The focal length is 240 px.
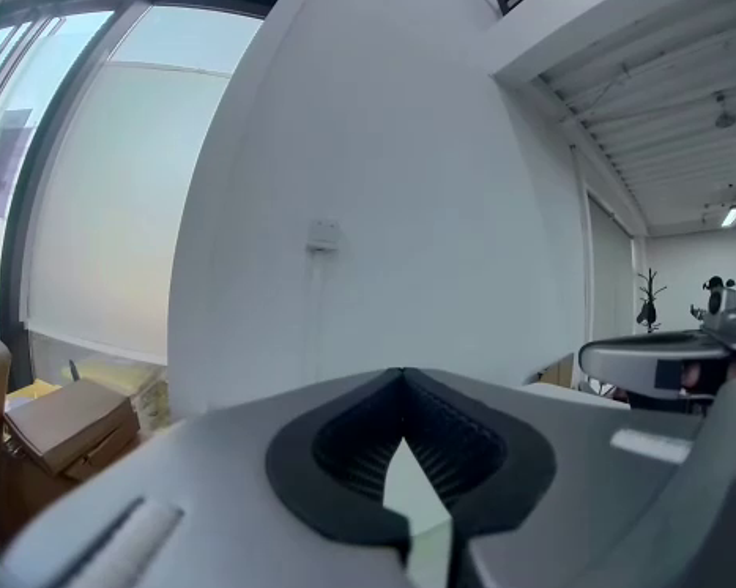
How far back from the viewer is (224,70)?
74.7cm

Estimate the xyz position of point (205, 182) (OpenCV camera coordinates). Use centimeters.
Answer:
(-42.9, -26.8, 52.0)

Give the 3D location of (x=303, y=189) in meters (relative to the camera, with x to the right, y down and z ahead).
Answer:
(-0.191, -0.290, 0.631)

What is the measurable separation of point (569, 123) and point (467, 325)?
1865 mm

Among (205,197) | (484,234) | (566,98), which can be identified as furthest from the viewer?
(566,98)

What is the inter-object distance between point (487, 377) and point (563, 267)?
0.929m

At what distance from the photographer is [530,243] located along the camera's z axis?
1033 millimetres

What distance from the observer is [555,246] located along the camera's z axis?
1152mm

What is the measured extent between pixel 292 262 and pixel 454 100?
1016 millimetres

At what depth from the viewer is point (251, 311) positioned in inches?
23.80

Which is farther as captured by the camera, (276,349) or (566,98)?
(566,98)

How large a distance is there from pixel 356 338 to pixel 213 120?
2.455 feet

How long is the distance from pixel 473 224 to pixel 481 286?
257 mm

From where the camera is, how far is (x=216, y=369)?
576 mm

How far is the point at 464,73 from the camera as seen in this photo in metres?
0.842

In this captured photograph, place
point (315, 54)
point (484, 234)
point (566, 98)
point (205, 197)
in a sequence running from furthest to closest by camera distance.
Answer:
point (566, 98), point (484, 234), point (315, 54), point (205, 197)

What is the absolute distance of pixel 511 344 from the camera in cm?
98.6

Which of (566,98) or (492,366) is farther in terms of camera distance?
(566,98)

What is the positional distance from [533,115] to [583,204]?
2.822 feet

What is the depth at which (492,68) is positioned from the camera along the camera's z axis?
927 mm

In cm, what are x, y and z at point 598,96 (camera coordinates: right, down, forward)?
(177.5, -148.8, 91.7)

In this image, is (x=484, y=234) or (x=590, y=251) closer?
(x=484, y=234)

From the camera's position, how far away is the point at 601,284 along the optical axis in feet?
5.837
